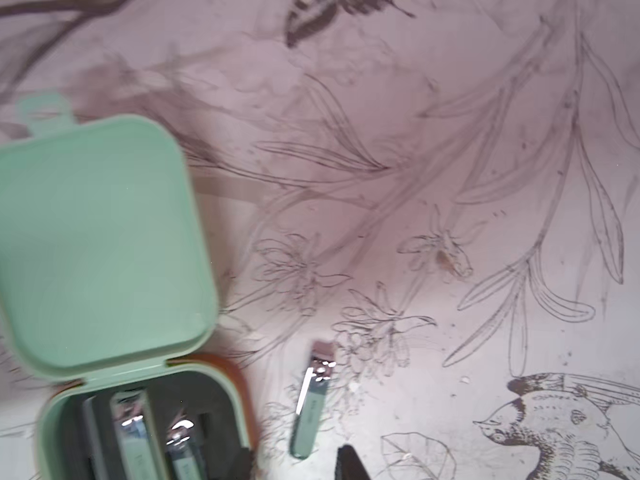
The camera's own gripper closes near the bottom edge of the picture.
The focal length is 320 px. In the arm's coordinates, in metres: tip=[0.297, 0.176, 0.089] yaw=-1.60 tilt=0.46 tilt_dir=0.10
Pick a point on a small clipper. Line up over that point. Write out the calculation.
Small clipper: pixel (317, 375)
Spot straight below the gripper: (307, 379)
Gap right in the picture ≈ 0.005 m
Gap up in the picture ≈ 0.002 m
Picture right, in the arm's axes = (cos(yaw), sin(yaw)) = (cos(-1.60), sin(-1.60)) = (-0.029, -1.000)
Picture up, in the arm's axes = (-sin(yaw), cos(yaw)) = (1.000, -0.029)
Move = gap right · picture right + gap up · picture up = 0.005 · (-0.029, -1.000) + 0.002 · (1.000, -0.029) = (0.002, -0.005) m
Target = tip + move = (0.297, 0.176) + (0.002, -0.005) = (0.299, 0.171) m
Distance to move = √(0.002² + (-0.005)²) = 0.005 m
Lined up already (within 0.02 m)? 0.005 < 0.02, so yes
